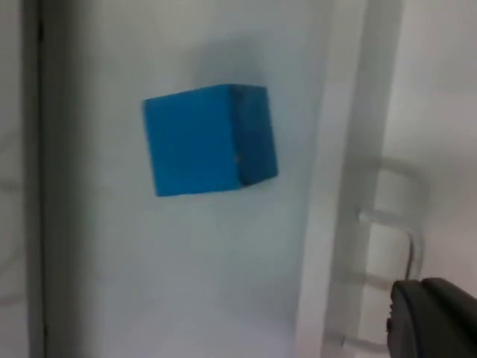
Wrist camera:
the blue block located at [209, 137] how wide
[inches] 2.7in
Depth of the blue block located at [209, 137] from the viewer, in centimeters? 22.2cm
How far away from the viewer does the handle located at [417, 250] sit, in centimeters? 22.4cm
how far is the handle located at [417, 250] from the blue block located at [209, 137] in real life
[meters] 0.115m
